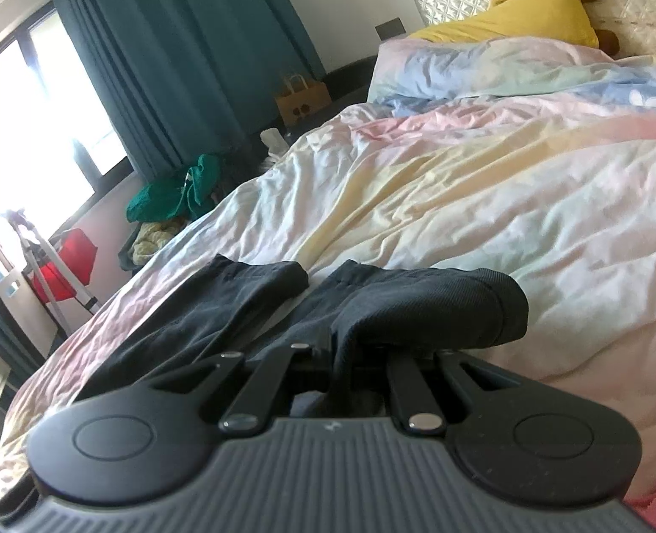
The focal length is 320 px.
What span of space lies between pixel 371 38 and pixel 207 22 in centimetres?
98.1

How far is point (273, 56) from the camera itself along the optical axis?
5.410 ft

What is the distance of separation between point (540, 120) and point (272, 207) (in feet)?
1.593

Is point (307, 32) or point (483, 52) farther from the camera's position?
point (307, 32)

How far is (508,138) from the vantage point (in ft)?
1.232

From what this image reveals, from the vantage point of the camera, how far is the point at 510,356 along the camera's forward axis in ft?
0.604

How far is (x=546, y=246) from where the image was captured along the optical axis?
0.235 metres

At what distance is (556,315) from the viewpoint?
18.3 centimetres

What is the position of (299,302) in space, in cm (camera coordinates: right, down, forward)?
(-3.0, 3.7, 32.5)

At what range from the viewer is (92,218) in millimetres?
1442

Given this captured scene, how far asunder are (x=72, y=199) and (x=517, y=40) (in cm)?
225.2

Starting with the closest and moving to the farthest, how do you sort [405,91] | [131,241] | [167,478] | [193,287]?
1. [167,478]
2. [193,287]
3. [405,91]
4. [131,241]

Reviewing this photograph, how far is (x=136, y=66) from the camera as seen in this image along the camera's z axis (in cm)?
122.9

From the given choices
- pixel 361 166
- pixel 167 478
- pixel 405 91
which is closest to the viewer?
pixel 167 478

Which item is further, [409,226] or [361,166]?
[361,166]

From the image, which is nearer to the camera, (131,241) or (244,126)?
(131,241)

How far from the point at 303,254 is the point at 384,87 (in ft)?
2.330

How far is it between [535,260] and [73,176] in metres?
2.190

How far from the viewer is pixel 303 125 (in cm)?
115.5

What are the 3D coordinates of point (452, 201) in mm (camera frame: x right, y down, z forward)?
(151, -79, 358)

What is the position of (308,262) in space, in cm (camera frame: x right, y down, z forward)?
(-2.4, -0.6, 39.3)

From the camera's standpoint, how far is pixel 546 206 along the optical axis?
0.860ft

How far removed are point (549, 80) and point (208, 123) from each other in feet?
5.468
